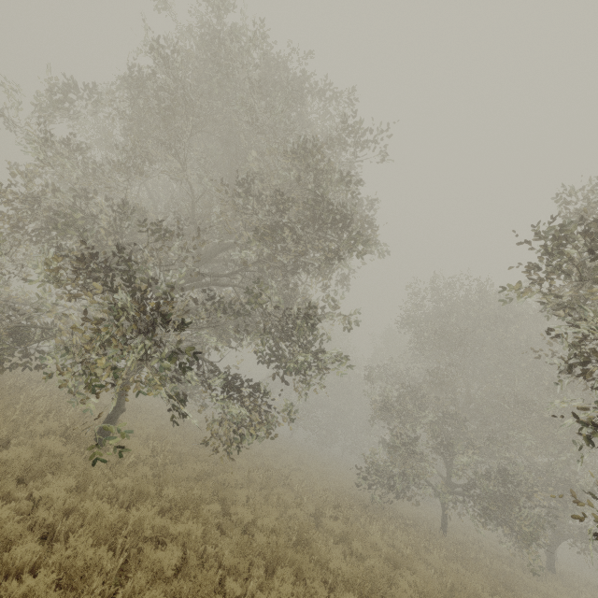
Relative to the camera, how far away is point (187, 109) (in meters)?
10.8

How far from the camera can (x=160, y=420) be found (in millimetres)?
17312

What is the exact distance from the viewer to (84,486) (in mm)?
6609

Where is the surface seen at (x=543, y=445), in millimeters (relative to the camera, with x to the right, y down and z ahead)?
(11773, 7046, 14406)

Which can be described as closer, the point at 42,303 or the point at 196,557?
the point at 196,557

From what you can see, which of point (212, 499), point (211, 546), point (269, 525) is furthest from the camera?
point (212, 499)

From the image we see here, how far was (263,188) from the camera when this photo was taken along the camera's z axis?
9.65m

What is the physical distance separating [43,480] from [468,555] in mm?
16364

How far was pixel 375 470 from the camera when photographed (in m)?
16.1

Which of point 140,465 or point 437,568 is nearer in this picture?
point 140,465

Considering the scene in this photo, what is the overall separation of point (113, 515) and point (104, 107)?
1811 cm

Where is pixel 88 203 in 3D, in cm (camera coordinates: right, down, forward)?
(-696, -316, 988)

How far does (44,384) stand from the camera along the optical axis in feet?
45.6

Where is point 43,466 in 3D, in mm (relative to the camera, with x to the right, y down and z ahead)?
(-5509, 3615, 6445)

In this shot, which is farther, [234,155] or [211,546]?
[234,155]

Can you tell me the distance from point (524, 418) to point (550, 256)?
1377cm

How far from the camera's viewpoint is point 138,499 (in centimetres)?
677

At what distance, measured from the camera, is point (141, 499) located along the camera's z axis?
6.71 metres

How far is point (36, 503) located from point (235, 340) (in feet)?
26.0

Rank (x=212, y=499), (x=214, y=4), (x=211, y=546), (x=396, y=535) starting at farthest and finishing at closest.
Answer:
(x=396, y=535) → (x=214, y=4) → (x=212, y=499) → (x=211, y=546)

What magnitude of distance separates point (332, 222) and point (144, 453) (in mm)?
8993

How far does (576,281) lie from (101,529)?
320 inches
